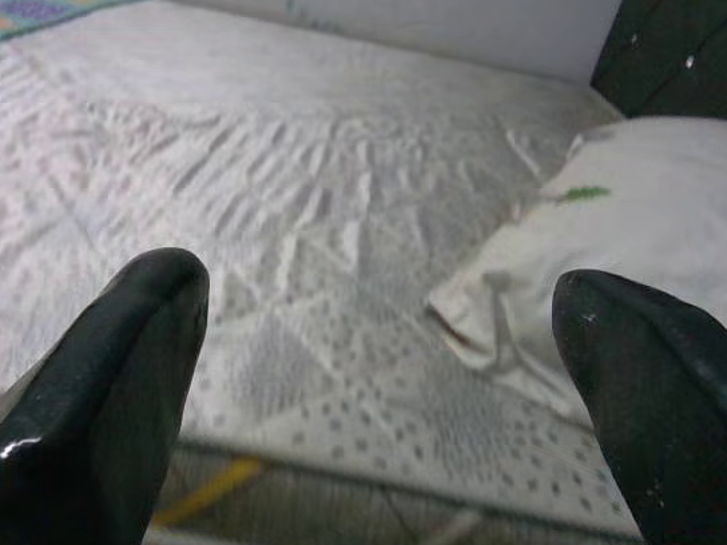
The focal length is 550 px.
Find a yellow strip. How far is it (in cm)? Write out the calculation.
Location: (203, 494)
Edges: (154, 527), (259, 458)
Size in the image = sqrt((259 - 154)^2 + (527 - 458)^2) = 126 px
Real size: about 8.1 cm
Distance from the camera = focal length * real size / size in the image = 550 * 8.1 / 126 = 35.4 cm
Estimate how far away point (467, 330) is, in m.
0.447
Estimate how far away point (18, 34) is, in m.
0.972
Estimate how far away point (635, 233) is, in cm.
41.3
